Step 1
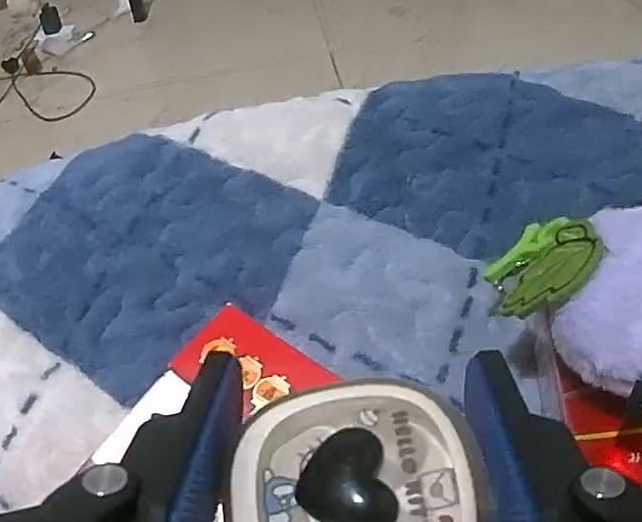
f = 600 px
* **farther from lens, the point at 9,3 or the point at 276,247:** The point at 9,3
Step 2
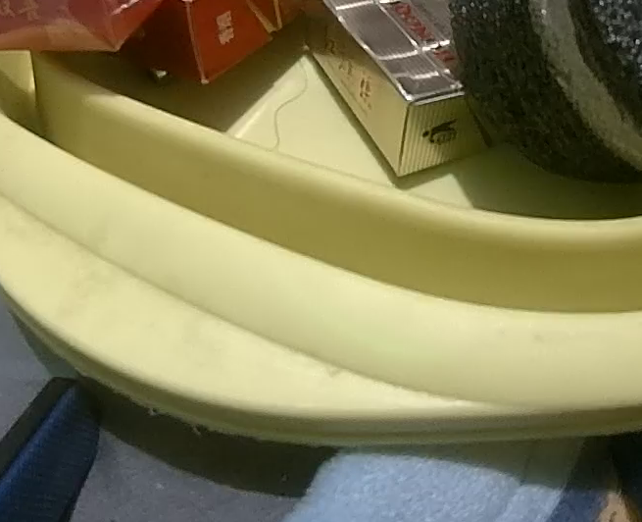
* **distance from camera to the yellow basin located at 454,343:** 2.8in
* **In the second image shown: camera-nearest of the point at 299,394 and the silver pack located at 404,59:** The point at 299,394
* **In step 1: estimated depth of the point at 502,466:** 3.5in
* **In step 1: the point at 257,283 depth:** 7.7in
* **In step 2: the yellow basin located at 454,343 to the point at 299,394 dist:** 0.8in
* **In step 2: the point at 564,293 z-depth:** 3.3in
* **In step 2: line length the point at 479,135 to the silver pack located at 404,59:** 1.0in
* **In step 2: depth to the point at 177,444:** 4.1in
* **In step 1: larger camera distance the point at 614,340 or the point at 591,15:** The point at 591,15
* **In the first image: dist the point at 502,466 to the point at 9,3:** 74.0in
